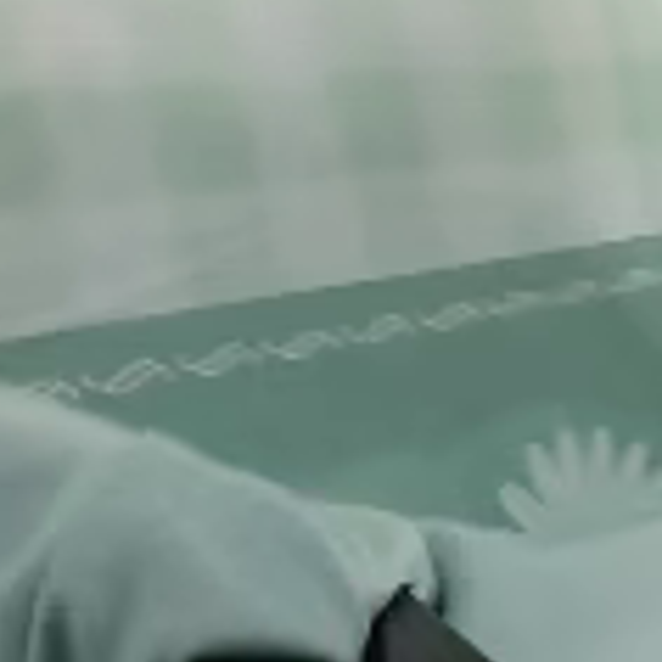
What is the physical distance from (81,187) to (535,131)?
8.02 inches

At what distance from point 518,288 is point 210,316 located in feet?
0.462

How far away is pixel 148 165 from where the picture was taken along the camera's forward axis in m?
0.458

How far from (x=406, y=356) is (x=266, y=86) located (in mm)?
110

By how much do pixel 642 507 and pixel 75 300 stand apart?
261 mm

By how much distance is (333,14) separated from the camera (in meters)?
0.512

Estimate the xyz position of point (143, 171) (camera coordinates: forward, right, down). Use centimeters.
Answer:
(45.6, -6.2, -5.3)

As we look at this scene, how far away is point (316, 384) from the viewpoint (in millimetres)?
477

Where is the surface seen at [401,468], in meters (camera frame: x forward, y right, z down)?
(0.491, 0.026, 0.050)

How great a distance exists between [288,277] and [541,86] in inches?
6.06

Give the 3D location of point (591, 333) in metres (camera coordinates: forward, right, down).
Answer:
(0.557, 0.108, 0.001)

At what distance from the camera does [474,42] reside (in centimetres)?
54.5

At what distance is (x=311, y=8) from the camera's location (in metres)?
0.507

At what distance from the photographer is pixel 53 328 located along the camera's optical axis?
0.427m

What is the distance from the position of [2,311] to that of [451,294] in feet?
0.584

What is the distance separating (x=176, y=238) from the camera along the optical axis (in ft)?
1.503

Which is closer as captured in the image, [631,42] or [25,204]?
[25,204]

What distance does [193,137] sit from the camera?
46.9cm

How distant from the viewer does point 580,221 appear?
0.564 metres
